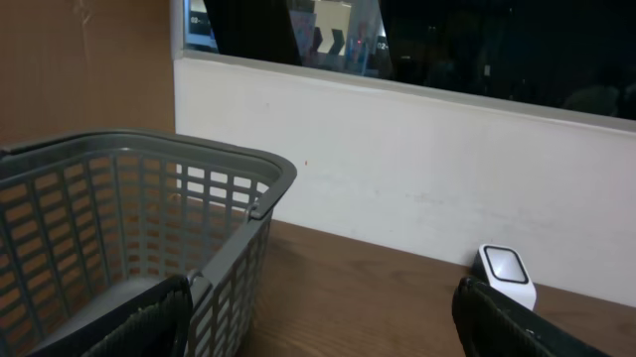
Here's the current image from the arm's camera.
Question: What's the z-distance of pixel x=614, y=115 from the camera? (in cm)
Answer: around 63.5 cm

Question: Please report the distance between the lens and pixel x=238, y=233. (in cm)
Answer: around 26.2 cm

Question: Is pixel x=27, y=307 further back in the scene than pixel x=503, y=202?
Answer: no

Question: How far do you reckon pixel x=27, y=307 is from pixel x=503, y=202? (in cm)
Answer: around 80.3 cm

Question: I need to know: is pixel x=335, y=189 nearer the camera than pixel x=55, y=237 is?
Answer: no

